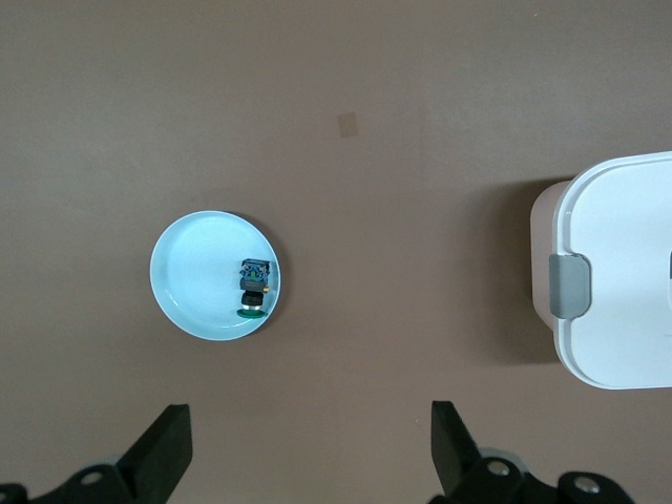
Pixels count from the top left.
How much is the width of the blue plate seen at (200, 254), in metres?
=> 0.184
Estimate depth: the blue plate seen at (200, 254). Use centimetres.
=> 57.4
